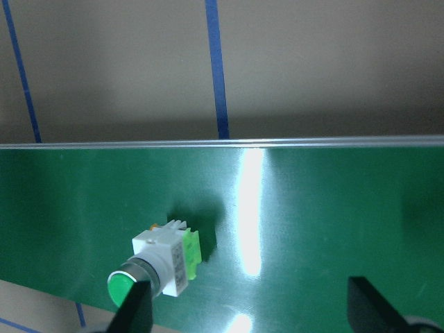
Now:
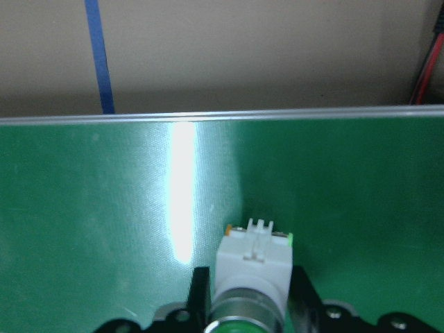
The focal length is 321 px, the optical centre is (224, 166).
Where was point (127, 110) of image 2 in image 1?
[240, 133]
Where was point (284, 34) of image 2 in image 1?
[390, 64]
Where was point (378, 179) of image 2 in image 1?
out of view
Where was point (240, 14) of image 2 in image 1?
[347, 49]
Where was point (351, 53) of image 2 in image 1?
out of view
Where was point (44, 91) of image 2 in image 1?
[170, 117]
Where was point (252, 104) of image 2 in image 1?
[356, 127]
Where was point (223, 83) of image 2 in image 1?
[328, 109]
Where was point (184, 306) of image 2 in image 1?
on the gripper
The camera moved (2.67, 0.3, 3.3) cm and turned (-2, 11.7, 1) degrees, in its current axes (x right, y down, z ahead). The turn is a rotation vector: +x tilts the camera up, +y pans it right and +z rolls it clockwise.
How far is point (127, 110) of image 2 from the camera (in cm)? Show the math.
Match in image 1: (240, 133)
Lens distortion: small
Without the rotation = (240, 133) rotated by (2, -11.7, -1) degrees = (173, 121)
Disparity in x = 173 - 127 = 46 px
Pixels from centre = 173 - 224 = -51 px
Depth = (focal length * move right - pixels from centre * move ahead) / disparity = (321 * 2.67 - (-51) * 3.3) / 46 = (857.07 - (-168.3)) / 46 = 1025.37 / 46 = 22.3 cm
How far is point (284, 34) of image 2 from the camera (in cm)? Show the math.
Match in image 1: (390, 64)
Lens distortion: small
Without the rotation = (390, 64) rotated by (2, -11.7, -1) degrees = (314, 58)
Disparity in x = 314 - 284 = 30 px
Pixels from centre = 314 - 224 = 90 px
Depth = (focal length * move right - pixels from centre * move ahead) / disparity = (321 * 2.67 - 90 * 3.3) / 30 = (857.07 - 297) / 30 = 560.07 / 30 = 18.7 cm
